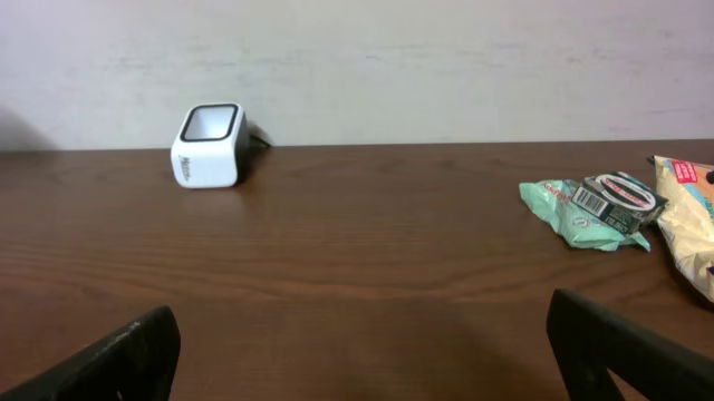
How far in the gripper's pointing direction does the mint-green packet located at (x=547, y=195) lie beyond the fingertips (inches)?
11.7 inches.
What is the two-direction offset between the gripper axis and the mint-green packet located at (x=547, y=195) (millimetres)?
Right by 214 millimetres and down by 92 millimetres.
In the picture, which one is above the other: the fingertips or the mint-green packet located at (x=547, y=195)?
The mint-green packet located at (x=547, y=195).
